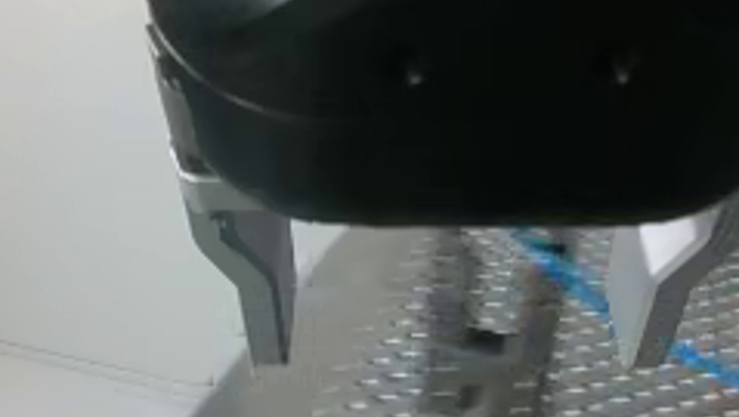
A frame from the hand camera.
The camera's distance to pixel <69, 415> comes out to 148.8 centimetres.
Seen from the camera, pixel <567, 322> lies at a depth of 49.2 centimetres.
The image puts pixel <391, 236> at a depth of 58.1 centimetres.
